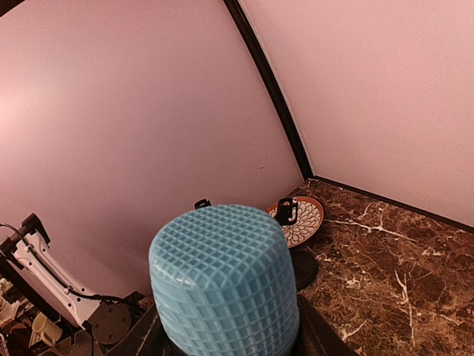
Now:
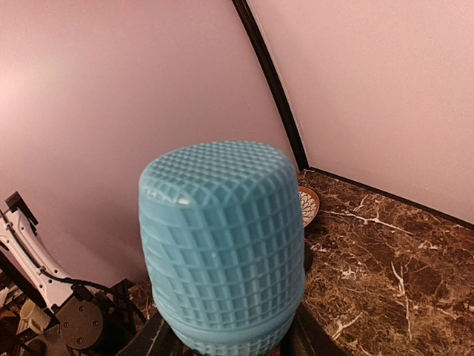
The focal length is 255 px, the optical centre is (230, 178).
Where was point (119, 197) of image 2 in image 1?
[127, 213]
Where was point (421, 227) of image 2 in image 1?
[425, 233]
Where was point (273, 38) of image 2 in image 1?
[273, 49]
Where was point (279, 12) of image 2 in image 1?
[277, 23]
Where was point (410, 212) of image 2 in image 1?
[413, 219]
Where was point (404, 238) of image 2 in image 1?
[407, 245]
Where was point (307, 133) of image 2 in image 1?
[310, 143]
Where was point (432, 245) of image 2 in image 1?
[435, 251]
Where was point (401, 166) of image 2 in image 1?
[403, 173]
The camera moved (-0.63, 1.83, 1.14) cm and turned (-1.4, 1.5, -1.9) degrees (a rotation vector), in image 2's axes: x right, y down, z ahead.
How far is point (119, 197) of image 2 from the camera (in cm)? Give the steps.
Same point in image 1: (127, 213)
Lens distortion: too large to triangulate
Depth ≈ 65.9 cm
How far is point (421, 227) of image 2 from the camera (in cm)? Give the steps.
Same point in image 1: (425, 233)
Lens distortion: too large to triangulate
Depth ≈ 44.0 cm
